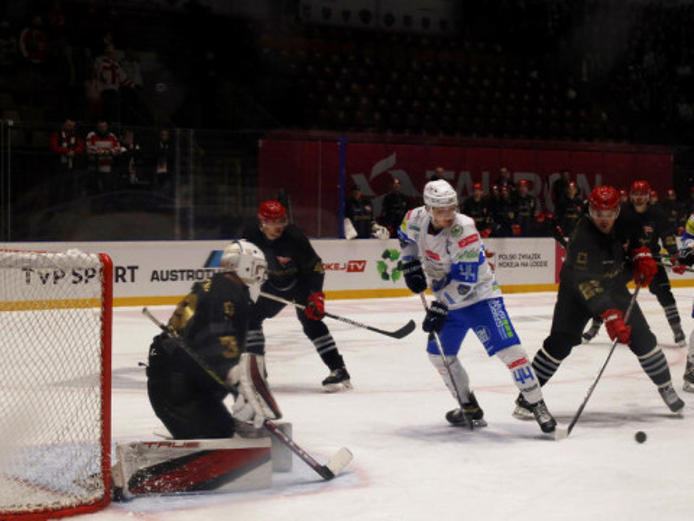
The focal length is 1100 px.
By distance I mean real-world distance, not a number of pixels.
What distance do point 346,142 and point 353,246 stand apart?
1320 mm

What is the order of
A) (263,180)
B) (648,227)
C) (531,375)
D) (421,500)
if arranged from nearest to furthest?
(421,500) < (531,375) < (648,227) < (263,180)

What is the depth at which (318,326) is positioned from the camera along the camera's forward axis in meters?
6.80

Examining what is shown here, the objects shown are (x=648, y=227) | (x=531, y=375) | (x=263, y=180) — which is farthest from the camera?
(x=263, y=180)

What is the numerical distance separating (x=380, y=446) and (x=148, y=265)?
6.73 metres

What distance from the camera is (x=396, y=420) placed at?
5779mm

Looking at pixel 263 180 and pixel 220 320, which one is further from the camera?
pixel 263 180

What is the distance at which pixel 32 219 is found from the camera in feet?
34.8

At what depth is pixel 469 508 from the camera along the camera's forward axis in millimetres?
3996

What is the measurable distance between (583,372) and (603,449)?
8.06 feet

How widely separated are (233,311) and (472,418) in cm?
185

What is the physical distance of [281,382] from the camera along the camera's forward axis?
709cm

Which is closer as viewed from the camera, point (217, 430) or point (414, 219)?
point (217, 430)

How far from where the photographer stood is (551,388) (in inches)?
267

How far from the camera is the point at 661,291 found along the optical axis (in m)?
8.74

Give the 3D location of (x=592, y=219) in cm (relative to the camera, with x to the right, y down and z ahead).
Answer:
(126, -21, 558)

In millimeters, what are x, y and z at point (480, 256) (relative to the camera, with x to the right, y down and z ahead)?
(655, -18, 5356)

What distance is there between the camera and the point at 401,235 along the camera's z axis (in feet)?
18.4

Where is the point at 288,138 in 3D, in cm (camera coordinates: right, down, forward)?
(-68, -142, 1278)

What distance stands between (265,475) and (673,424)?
8.08 feet

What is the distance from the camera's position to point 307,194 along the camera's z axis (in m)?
12.6

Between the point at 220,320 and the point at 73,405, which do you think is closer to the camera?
the point at 220,320

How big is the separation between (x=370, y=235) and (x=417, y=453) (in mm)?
7997
